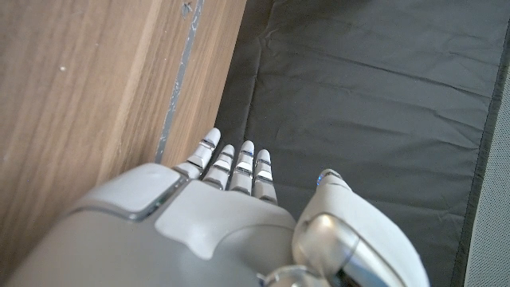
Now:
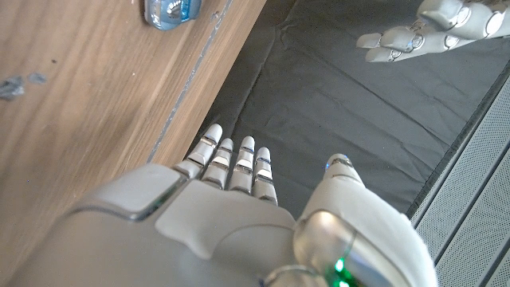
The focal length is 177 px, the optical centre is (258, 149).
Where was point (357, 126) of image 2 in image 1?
[377, 108]
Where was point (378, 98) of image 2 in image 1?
[389, 72]
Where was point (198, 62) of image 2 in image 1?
[181, 73]
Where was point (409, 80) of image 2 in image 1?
[416, 44]
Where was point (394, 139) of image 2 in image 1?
[424, 109]
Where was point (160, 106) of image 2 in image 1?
[138, 130]
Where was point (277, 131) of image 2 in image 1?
[290, 140]
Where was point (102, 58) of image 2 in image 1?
out of view
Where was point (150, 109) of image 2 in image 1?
[121, 134]
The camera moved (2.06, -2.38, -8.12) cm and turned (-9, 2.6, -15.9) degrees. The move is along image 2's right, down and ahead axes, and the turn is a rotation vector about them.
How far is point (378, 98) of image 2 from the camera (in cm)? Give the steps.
In image 1: (389, 72)
Lens distortion: small, but non-square pixels can throw off triangulation
Depth: about 61.4 cm
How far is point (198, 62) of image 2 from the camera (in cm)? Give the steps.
In image 1: (181, 73)
Lens distortion: small, but non-square pixels can throw off triangulation
Depth: about 30.2 cm
